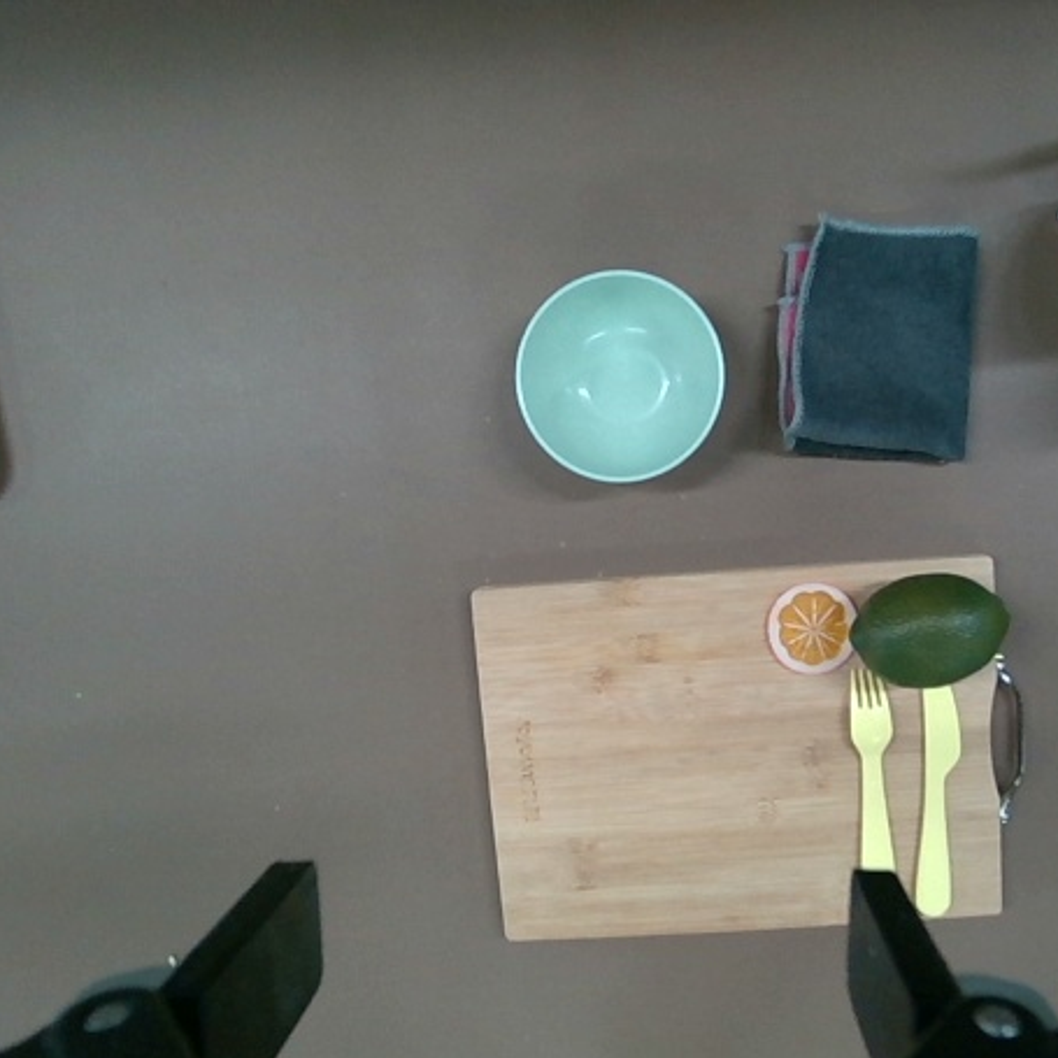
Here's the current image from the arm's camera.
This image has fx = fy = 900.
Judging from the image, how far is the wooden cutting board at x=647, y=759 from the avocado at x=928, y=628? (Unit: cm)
approximately 19.7 cm
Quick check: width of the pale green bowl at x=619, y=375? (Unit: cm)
approximately 12.3 cm
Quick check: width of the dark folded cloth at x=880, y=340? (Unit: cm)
approximately 11.9 cm
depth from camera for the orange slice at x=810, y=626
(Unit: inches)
approximately 22.2 in
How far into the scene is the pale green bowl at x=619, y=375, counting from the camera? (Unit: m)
approximately 0.556 m
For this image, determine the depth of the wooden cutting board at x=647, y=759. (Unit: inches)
approximately 22.9 in
